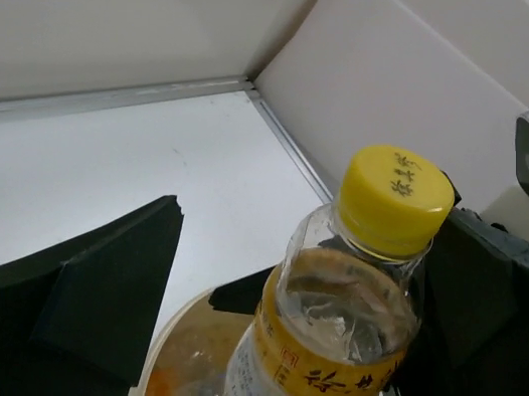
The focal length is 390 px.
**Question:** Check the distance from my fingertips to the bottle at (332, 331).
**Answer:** 52 mm in a straight line.

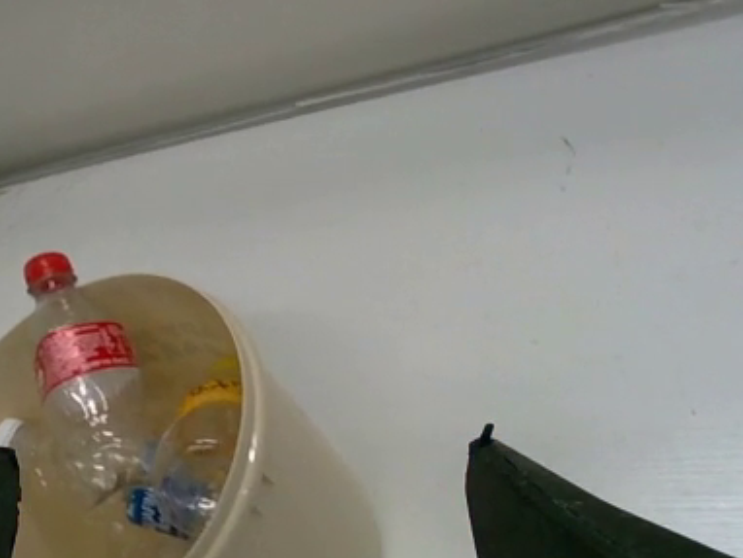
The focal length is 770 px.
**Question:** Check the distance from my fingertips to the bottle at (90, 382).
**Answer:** 308 mm in a straight line.

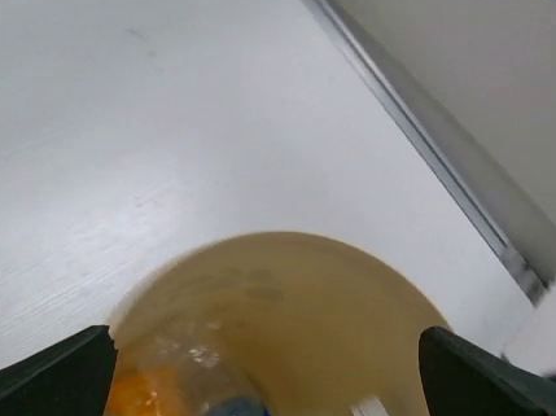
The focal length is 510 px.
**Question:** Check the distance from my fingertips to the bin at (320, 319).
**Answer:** 224 mm in a straight line.

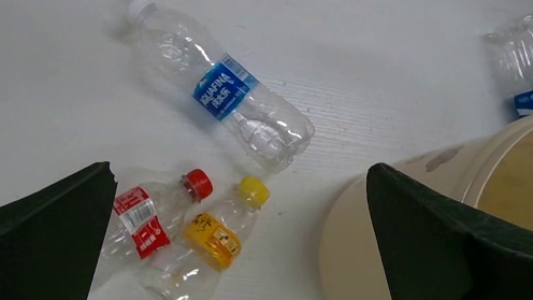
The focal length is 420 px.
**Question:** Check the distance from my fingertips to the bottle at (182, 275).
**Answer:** 272 mm in a straight line.

